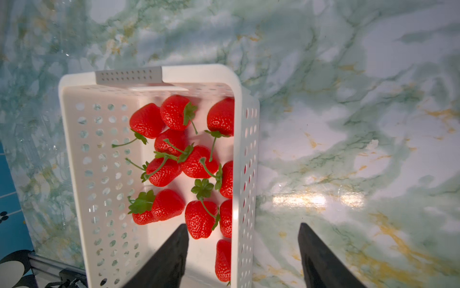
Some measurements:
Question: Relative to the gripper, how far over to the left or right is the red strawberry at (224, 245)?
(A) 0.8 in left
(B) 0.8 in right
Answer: (A) 0.8 in left

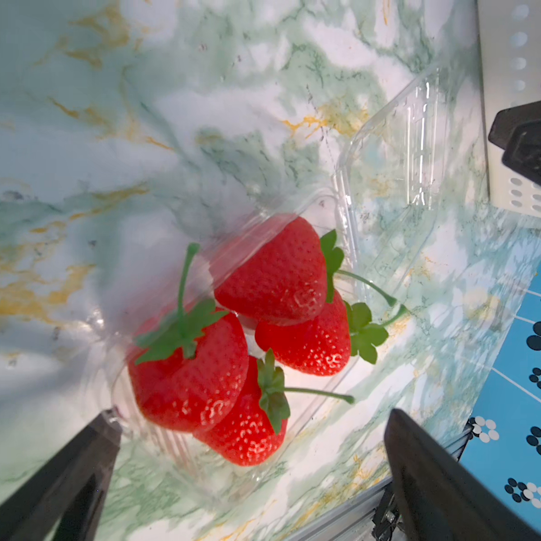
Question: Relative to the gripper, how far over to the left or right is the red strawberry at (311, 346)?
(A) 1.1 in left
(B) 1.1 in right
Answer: (B) 1.1 in right

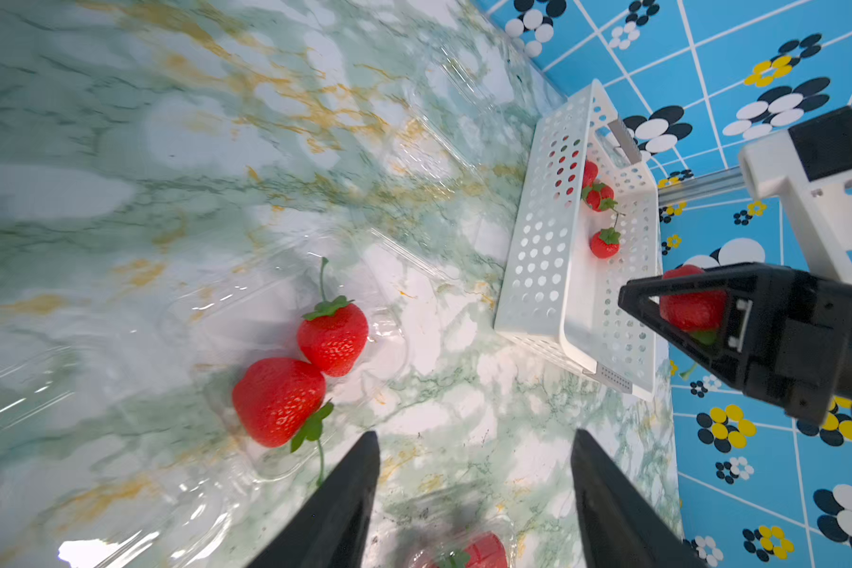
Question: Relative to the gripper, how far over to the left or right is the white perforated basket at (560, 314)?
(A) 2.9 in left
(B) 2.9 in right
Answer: (B) 2.9 in right

